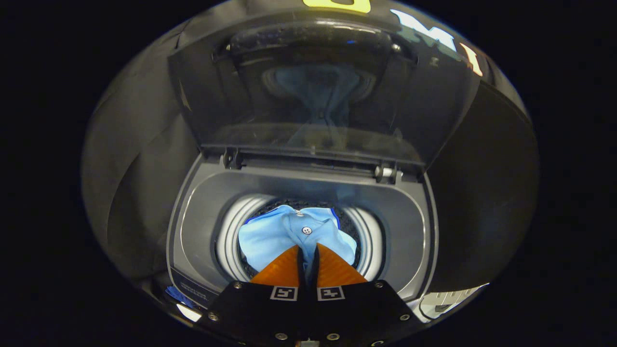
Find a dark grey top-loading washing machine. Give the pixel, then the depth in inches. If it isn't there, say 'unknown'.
column 203, row 227, 7.7 inches
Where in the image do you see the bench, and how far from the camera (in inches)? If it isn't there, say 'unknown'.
unknown
